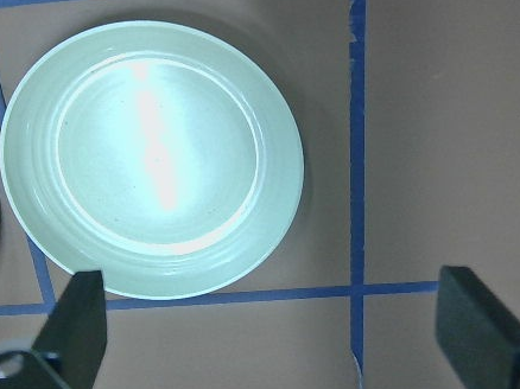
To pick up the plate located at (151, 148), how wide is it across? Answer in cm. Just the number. 19.5
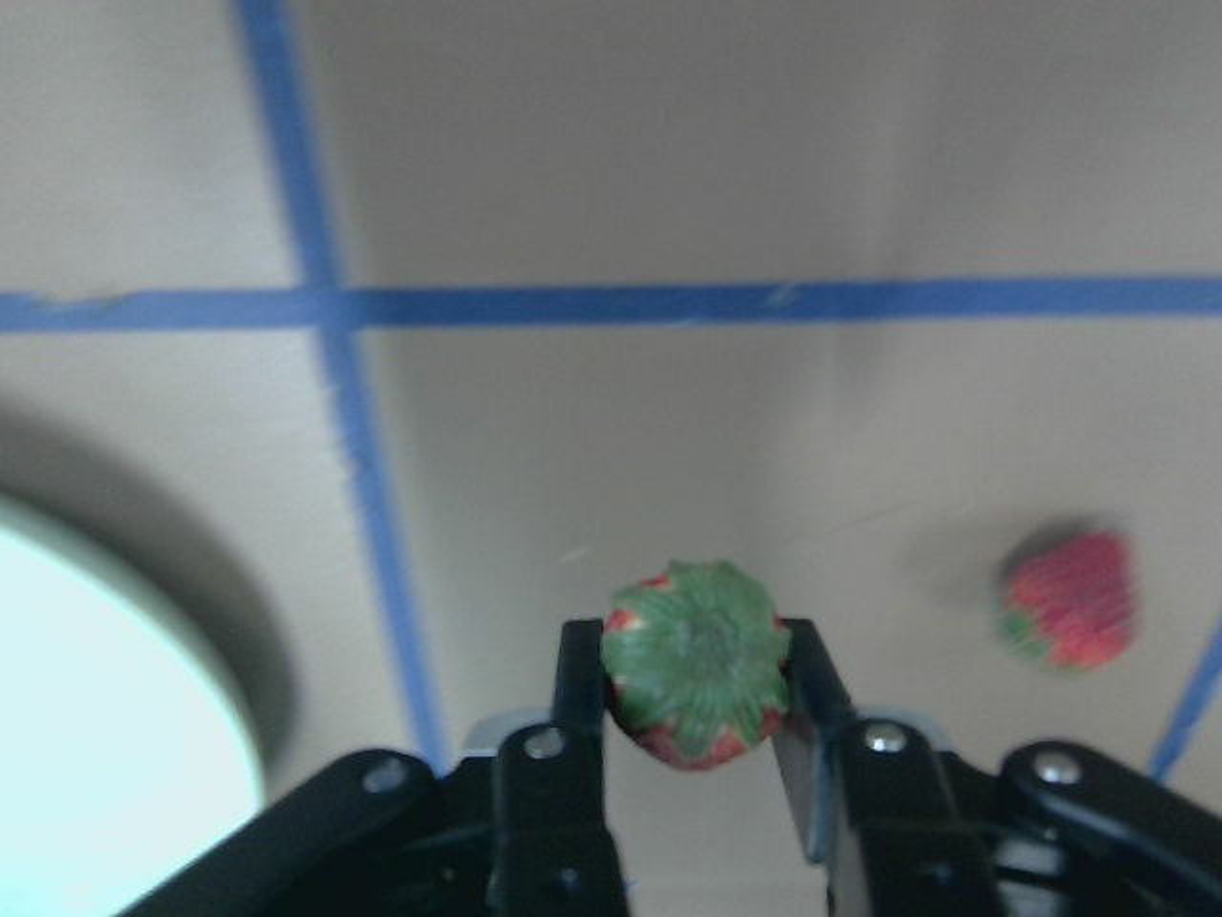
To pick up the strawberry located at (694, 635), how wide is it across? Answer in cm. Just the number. 2.6
